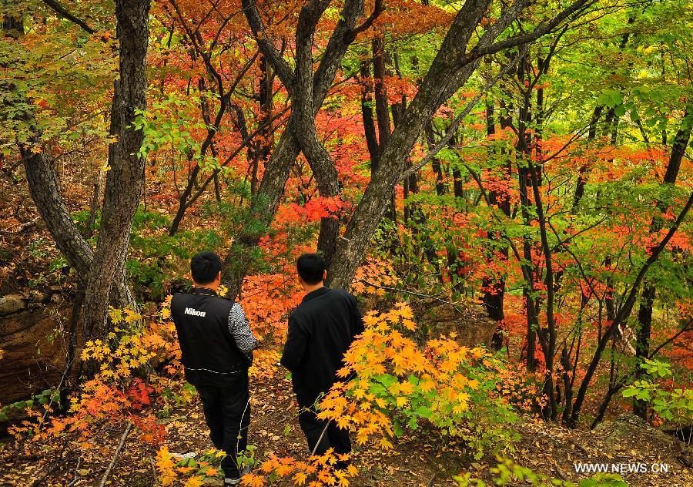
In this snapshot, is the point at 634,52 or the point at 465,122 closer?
the point at 634,52

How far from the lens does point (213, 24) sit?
9.26 meters

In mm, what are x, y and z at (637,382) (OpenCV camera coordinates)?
(3516, 1677, 5293)

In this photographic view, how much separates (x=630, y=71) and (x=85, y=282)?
31.5 ft

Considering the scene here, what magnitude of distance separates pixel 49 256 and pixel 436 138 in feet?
38.8

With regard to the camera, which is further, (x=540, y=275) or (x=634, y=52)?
(x=540, y=275)

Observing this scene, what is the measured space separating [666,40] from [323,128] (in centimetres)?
850

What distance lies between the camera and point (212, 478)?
4.26 m

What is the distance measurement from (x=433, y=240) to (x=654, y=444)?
541 cm

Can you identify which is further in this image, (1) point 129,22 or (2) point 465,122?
(2) point 465,122

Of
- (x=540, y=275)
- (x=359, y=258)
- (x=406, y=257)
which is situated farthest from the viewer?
(x=540, y=275)

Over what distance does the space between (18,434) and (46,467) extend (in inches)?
26.2

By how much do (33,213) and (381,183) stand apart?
25.7ft

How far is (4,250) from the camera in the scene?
7.70 meters

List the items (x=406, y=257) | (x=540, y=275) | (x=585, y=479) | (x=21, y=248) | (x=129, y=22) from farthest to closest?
1. (x=540, y=275)
2. (x=406, y=257)
3. (x=21, y=248)
4. (x=129, y=22)
5. (x=585, y=479)

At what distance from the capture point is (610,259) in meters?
10.8

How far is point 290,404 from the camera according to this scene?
22.1 feet

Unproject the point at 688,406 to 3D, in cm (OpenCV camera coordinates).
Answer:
(332, 158, 426)

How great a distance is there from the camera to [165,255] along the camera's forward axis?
8.75 meters

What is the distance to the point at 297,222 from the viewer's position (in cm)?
798

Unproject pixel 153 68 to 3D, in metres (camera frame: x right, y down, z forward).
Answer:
(-3.62, -3.28, 8.23)

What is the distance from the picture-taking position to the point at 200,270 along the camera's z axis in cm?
378

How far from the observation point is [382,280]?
29.5 ft
